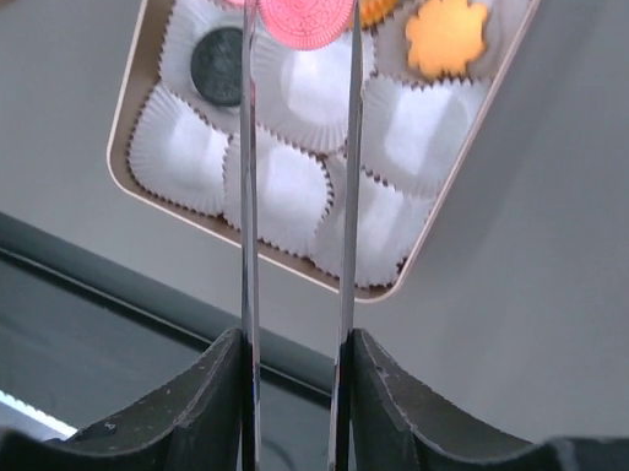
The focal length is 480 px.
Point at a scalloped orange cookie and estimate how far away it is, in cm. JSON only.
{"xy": [448, 34], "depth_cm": 25.2}
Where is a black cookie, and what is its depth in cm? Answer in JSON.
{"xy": [216, 65], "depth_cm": 28.9}
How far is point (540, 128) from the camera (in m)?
0.27
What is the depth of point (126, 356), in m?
0.38
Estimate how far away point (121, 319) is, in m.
0.37
